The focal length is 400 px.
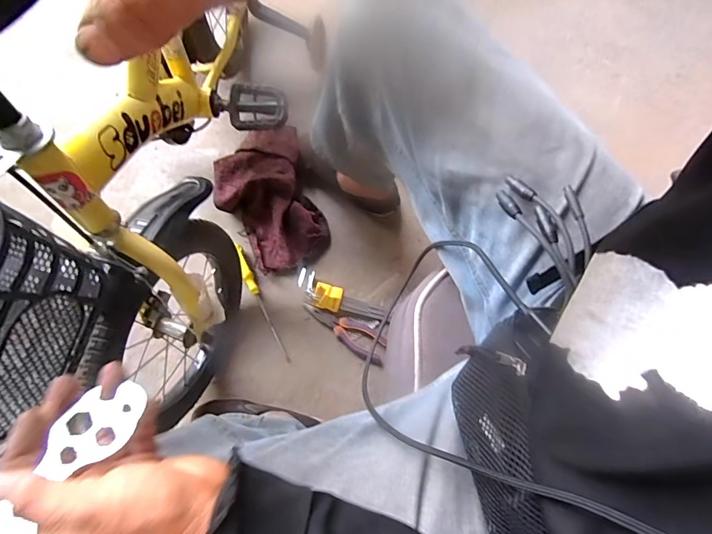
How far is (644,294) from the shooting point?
0.208 meters

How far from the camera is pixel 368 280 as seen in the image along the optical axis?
0.821 meters

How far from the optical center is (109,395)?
256mm

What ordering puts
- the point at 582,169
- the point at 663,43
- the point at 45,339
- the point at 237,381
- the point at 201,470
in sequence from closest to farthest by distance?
the point at 201,470, the point at 45,339, the point at 582,169, the point at 237,381, the point at 663,43

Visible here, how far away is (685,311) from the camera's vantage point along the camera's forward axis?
0.630 feet

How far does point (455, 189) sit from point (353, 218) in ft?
1.523

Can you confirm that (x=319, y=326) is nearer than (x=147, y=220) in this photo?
No

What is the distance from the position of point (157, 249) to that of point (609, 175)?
472 millimetres

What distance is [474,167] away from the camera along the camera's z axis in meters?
0.377

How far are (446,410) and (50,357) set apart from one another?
0.334 m

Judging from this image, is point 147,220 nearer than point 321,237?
Yes

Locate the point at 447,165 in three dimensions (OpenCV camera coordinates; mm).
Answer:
(90, -101, 391)

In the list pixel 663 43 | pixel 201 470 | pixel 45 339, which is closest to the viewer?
pixel 201 470

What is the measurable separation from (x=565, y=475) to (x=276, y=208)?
2.191 ft

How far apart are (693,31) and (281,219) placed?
3.747 feet

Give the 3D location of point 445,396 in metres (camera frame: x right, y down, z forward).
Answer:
(0.087, 0.126, 0.385)

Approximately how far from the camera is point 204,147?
2.762 feet

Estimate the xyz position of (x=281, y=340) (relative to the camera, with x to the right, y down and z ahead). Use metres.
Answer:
(-0.147, 0.147, 0.784)

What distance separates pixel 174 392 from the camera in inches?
25.66

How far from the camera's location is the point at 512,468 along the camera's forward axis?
26.8cm

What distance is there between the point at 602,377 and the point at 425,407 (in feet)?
0.624

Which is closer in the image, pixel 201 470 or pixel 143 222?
pixel 201 470

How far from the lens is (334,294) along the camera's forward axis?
0.761m
